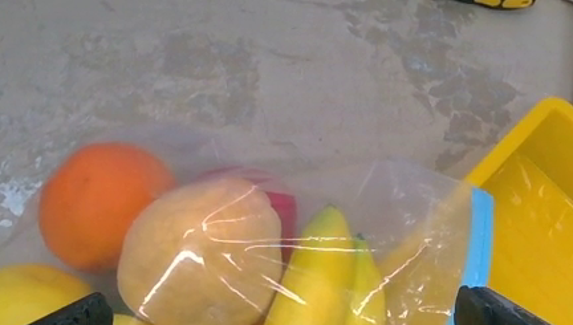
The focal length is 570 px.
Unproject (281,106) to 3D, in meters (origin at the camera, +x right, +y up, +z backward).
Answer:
(-0.003, 0.042, -0.444)

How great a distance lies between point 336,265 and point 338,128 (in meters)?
0.18

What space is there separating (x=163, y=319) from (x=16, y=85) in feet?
0.81

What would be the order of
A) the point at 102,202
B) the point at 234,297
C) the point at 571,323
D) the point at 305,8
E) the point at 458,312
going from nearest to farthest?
the point at 458,312 < the point at 234,297 < the point at 102,202 < the point at 571,323 < the point at 305,8

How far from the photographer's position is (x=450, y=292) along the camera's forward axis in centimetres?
27.7

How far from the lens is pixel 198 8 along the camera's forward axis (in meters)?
0.47

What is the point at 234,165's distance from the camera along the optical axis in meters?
0.42

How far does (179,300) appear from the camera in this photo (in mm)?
247

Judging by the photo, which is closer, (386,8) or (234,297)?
(234,297)

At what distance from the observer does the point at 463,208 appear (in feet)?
1.02

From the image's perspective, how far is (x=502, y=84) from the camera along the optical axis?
1.609 feet

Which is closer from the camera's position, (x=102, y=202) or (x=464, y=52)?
(x=102, y=202)

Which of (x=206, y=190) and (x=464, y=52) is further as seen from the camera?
(x=464, y=52)

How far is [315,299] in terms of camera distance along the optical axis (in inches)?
10.21

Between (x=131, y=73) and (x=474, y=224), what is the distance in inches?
10.72

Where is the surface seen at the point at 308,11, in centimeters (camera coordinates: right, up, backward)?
(1.9, 12.6, -48.9)

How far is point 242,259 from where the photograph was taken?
0.26 metres

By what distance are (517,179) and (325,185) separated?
0.16 meters

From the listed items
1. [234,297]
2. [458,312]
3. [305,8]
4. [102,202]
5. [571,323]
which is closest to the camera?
[458,312]

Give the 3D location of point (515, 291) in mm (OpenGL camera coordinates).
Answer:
(169, -95, -406)

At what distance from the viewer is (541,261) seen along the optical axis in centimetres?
41.9

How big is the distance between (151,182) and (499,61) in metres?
0.34

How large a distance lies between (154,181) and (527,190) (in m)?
0.30
